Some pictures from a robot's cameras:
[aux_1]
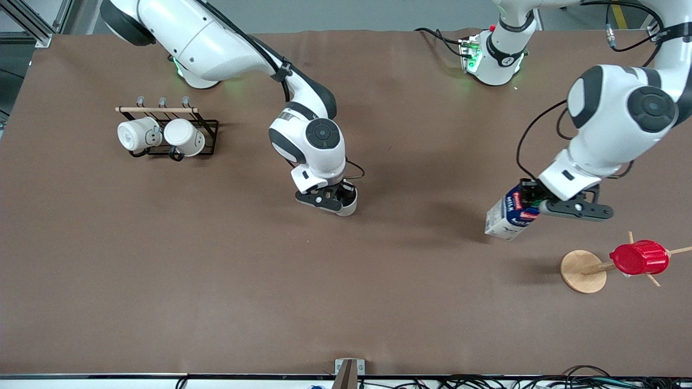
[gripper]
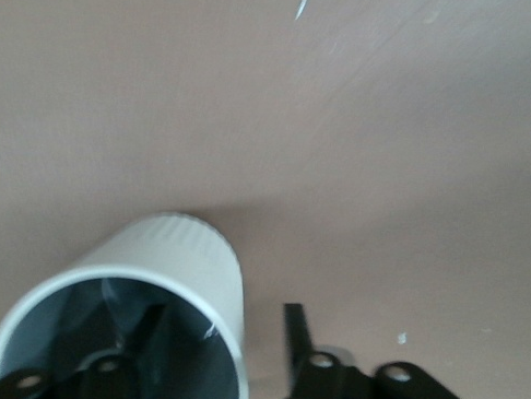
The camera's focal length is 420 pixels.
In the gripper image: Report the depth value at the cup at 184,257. Around 16 cm.
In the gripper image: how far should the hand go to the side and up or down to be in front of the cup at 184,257 2 cm to the left, 3 cm up.
